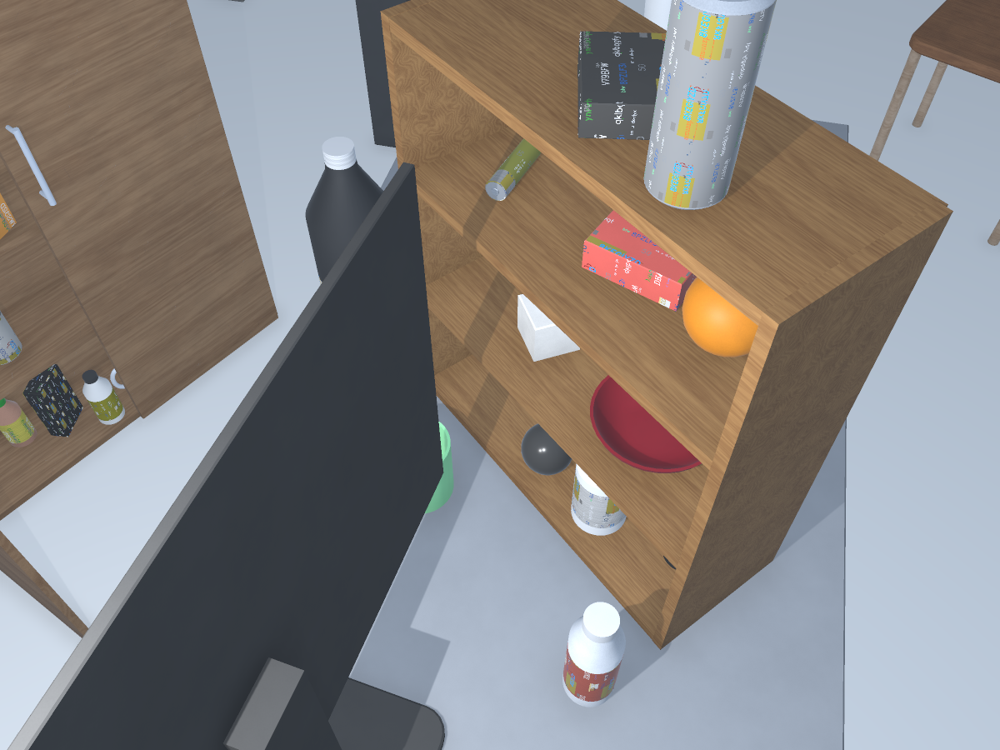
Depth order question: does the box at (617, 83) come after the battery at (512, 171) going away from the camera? no
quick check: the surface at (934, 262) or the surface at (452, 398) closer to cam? the surface at (452, 398)
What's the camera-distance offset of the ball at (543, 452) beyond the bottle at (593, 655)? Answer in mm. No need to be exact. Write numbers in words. one hundred eighty-five millimetres
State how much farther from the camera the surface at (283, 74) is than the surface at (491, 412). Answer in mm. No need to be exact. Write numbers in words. one thousand nine hundred twenty-four millimetres
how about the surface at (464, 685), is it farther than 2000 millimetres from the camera no
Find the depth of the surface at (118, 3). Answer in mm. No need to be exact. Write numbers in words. one thousand four hundred eighty-eight millimetres
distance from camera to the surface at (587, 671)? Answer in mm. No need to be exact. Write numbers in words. seven hundred forty-five millimetres
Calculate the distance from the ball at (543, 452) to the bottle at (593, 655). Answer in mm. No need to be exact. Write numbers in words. two hundred forty-one millimetres
